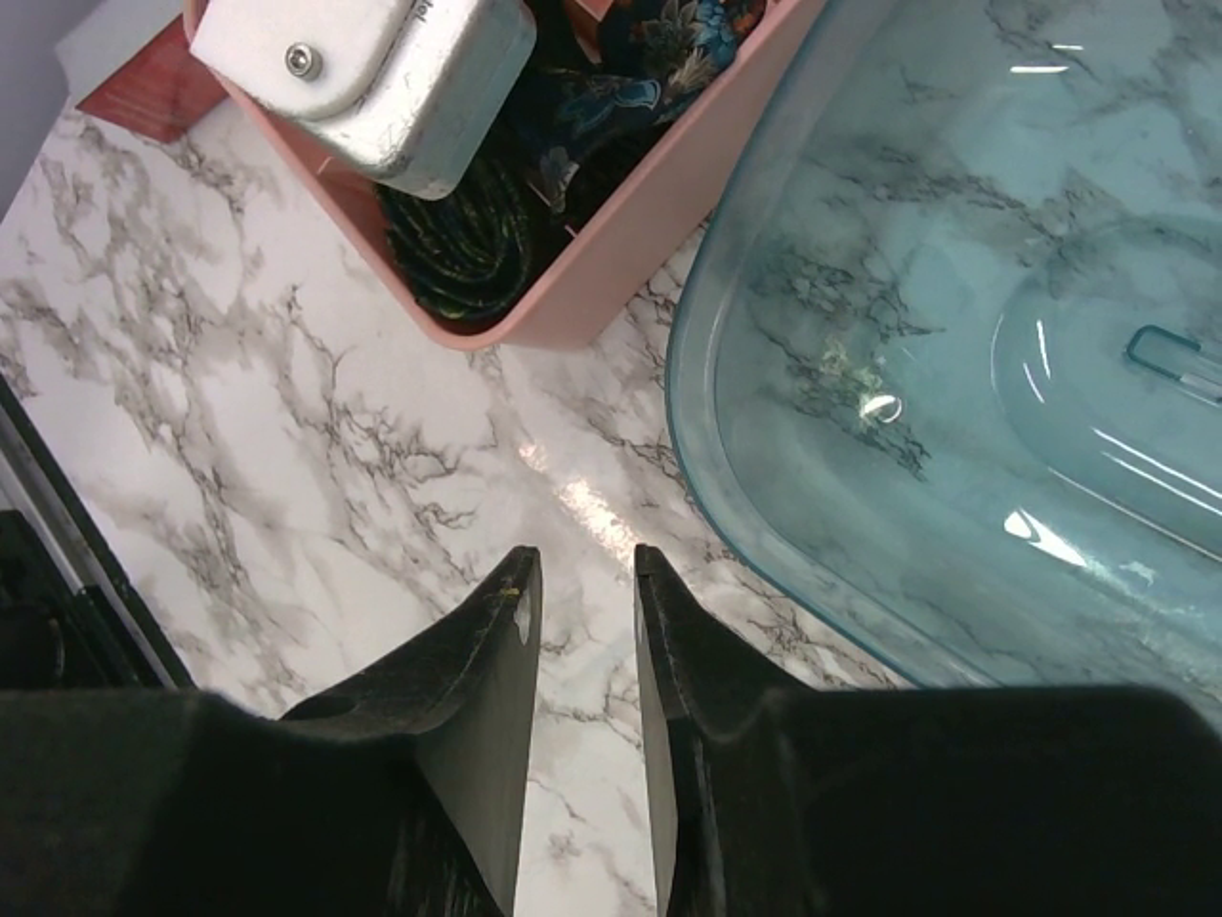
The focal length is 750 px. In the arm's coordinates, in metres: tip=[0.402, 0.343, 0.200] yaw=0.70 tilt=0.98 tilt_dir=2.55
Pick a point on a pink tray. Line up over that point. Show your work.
Pink tray: pixel (676, 186)
Going straight down, the gripper lands at: (714, 537)
Error right in the image ≈ -0.018 m
Error up in the image ≈ 0.126 m
Image right, in the arm's axes = (cos(yaw), sin(yaw)) = (cos(0.70), sin(0.70)) = (0.765, 0.644)
Image up, in the arm's axes = (-sin(yaw), cos(yaw)) = (-0.644, 0.765)
Move = error right * image right + error up * image up = -0.018 * (0.765, 0.644) + 0.126 * (-0.644, 0.765) = (-0.095, 0.085) m
Target = tip + move = (0.402, 0.343) + (-0.095, 0.085) = (0.307, 0.428) m
Distance to move = sqrt((-0.095)^2 + 0.085^2) = 0.127 m
Lined up to begin with (within 0.02 m)? 0.127 >= 0.02, so no
